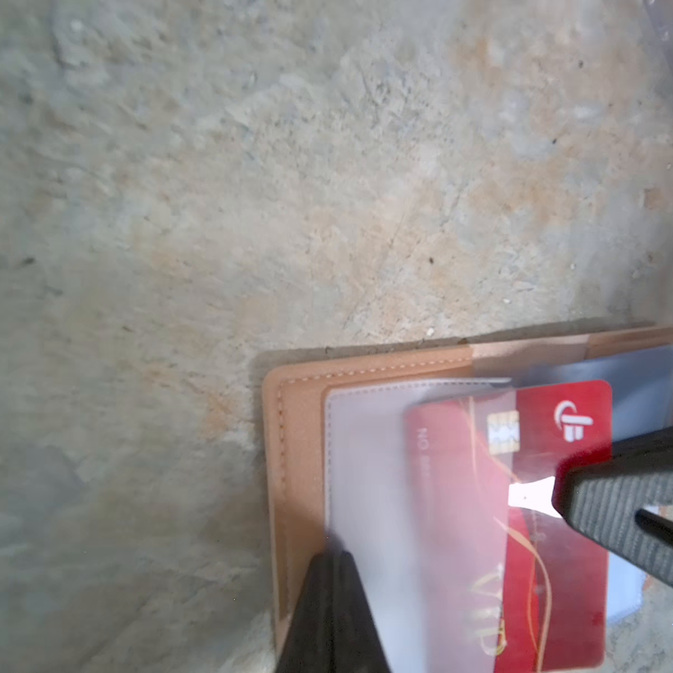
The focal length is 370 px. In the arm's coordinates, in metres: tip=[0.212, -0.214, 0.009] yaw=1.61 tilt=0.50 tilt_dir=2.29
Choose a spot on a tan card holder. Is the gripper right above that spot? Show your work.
Tan card holder: at (299, 386)
Spot straight below the gripper: (317, 559)
Gap right in the image ~ -0.005 m
Gap up in the image ~ 0.045 m
Image right, in the arm's axes = (cos(yaw), sin(yaw)) = (cos(1.61), sin(1.61)) = (-0.039, 0.999)
Image up, in the arm's axes = (-sin(yaw), cos(yaw)) = (-0.999, -0.039)
Move = gap right * image right + gap up * image up = -0.005 * (-0.039, 0.999) + 0.045 * (-0.999, -0.039) = (-0.045, -0.007) m
Target = tip + move = (0.212, -0.214) + (-0.045, -0.007) = (0.167, -0.221) m
Length of the move = sqrt((-0.045)**2 + (-0.007)**2) = 0.046 m
Lined up (within 0.02 m)? 0.046 >= 0.02, so no
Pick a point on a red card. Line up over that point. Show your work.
Red card: at (515, 576)
Spot straight below the gripper: (317, 559)
Gap right in the image ~ 0.060 m
Gap up in the image ~ -0.014 m
Image right, in the arm's axes = (cos(yaw), sin(yaw)) = (cos(1.61), sin(1.61)) = (-0.039, 0.999)
Image up, in the arm's axes = (-sin(yaw), cos(yaw)) = (-0.999, -0.039)
Move = gap right * image right + gap up * image up = 0.060 * (-0.039, 0.999) + (-0.014) * (-0.999, -0.039) = (0.012, 0.060) m
Target = tip + move = (0.212, -0.214) + (0.012, 0.060) = (0.224, -0.154) m
Length of the move = sqrt(0.012**2 + 0.060**2) = 0.061 m
Lined up to begin with (within 0.02 m)? 0.061 >= 0.02, so no
